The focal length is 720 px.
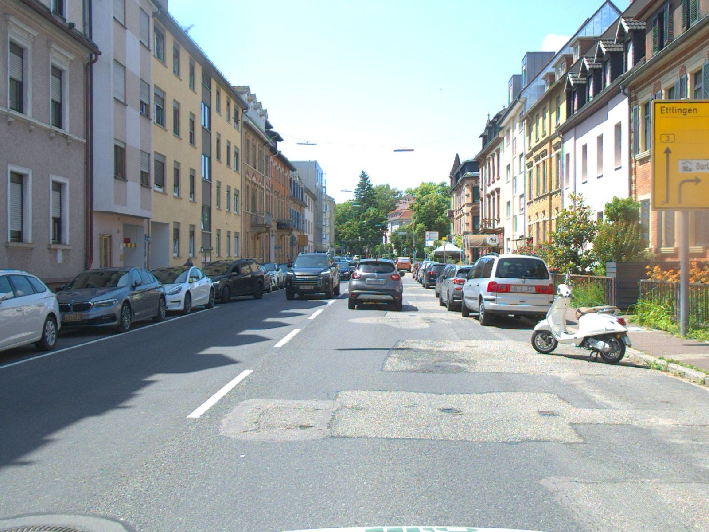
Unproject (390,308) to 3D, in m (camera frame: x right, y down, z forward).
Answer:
(1.22, 1.36, 24.15)

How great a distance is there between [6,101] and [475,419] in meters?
16.8

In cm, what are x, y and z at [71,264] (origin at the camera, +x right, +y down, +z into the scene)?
(-896, -3, 2301)

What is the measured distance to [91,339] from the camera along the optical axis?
15.7 m

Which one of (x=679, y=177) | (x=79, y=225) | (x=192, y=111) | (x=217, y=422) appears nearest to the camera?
(x=217, y=422)

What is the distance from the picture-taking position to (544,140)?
133 feet

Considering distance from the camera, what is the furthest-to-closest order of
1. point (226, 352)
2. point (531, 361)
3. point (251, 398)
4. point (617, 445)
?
1. point (226, 352)
2. point (531, 361)
3. point (251, 398)
4. point (617, 445)

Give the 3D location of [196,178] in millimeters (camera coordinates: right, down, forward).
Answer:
(-8353, -4432, 38397)

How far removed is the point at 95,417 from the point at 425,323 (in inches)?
464

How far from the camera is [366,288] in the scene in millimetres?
22090

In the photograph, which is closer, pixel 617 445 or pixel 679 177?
pixel 617 445

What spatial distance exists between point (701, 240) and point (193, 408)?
17863 mm

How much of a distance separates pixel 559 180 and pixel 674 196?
25.3m

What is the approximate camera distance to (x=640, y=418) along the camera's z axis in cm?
718

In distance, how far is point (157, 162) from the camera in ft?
105

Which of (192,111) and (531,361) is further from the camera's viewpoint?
(192,111)

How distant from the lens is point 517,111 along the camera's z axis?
5064cm

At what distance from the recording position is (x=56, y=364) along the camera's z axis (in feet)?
38.3

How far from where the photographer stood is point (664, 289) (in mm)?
15943

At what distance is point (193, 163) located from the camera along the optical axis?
37.8 meters

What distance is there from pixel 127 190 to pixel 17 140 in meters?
6.83

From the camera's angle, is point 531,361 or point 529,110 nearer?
point 531,361

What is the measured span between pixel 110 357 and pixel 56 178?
11504mm
